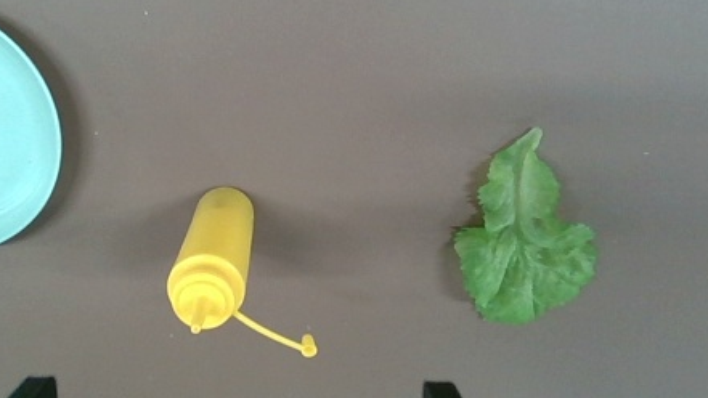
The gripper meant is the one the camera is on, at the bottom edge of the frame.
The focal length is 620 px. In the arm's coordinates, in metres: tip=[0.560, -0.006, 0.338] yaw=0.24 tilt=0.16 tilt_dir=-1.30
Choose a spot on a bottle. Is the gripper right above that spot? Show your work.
Bottle: pixel (209, 255)
Spot straight below the gripper: (265, 126)
Gap right in the image ≈ -0.033 m
Gap up in the image ≈ -0.052 m
Image right, in the arm's axes = (cos(yaw), sin(yaw)) = (cos(0.24), sin(0.24)) = (0.971, 0.238)
Image up, in the arm's axes = (-sin(yaw), cos(yaw)) = (-0.238, 0.971)
Move = gap right × image right + gap up × image up = -0.033 × (0.971, 0.238) + (-0.052) × (-0.238, 0.971) = (-0.020, -0.058) m
New position = tip + move = (0.560, -0.006) + (-0.020, -0.058) = (0.540, -0.064) m
Distance to move = √((-0.020)² + (-0.058)²) = 0.061 m
Lined up (within 0.02 m)? 0.061 ≥ 0.02, so no
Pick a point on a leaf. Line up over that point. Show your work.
Leaf: pixel (524, 246)
Spot straight below the gripper: (265, 126)
Gap right in the image ≈ 0.213 m
Gap up in the image ≈ -0.102 m
Image right, in the arm's axes = (cos(yaw), sin(yaw)) = (cos(0.24), sin(0.24)) = (0.971, 0.238)
Image up, in the arm's axes = (-sin(yaw), cos(yaw)) = (-0.238, 0.971)
Move = gap right × image right + gap up × image up = 0.213 × (0.971, 0.238) + (-0.102) × (-0.238, 0.971) = (0.231, -0.048) m
New position = tip + move = (0.560, -0.006) + (0.231, -0.048) = (0.791, -0.054) m
Distance to move = √(0.231² + (-0.048)²) = 0.236 m
Lined up before moving (within 0.02 m)? 0.236 ≥ 0.02, so no
